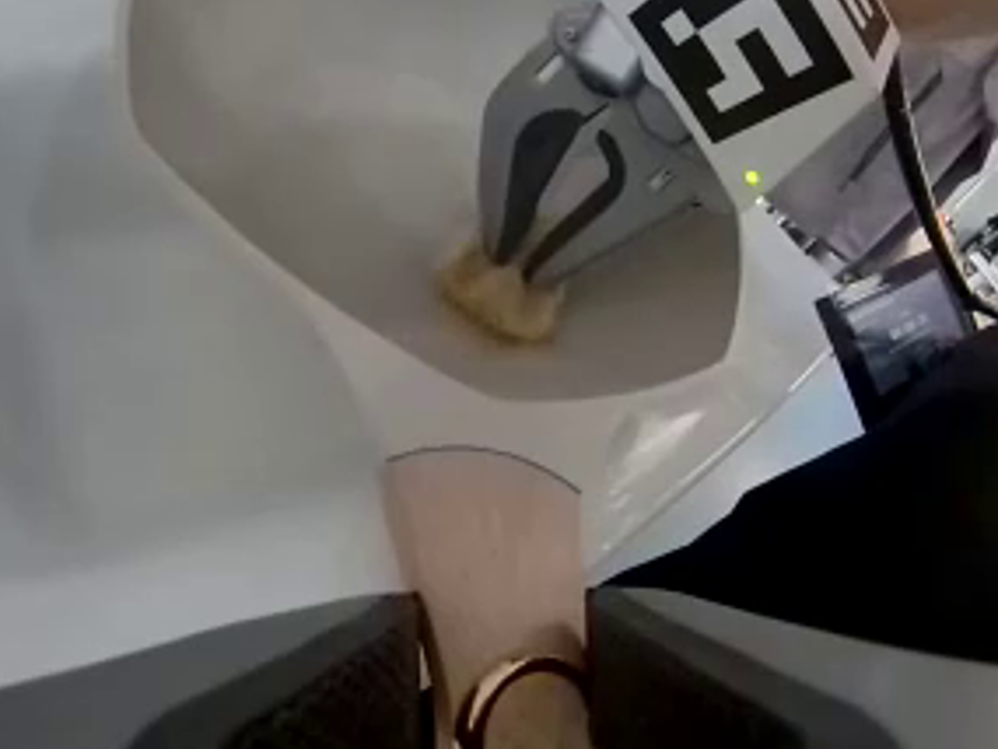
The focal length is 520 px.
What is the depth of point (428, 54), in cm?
31.1
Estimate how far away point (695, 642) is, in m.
0.071
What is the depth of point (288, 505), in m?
0.154
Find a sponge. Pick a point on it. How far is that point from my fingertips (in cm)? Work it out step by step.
Where the fingertips would meet: pixel (534, 574), depth ≈ 11.0 cm
Sponge: pixel (484, 292), depth ≈ 25.9 cm
Ahead = object depth - fingertip depth = 25.9 - 11.0 = 14.9 cm
Right of the fingertips ≈ -1.4 cm
Down from the fingertips ≈ -7.3 cm
Straight-line distance = √(ahead² + right² + down²) = √(14.9² + (-1.4)² + (-7.3)²) = 16.7 cm
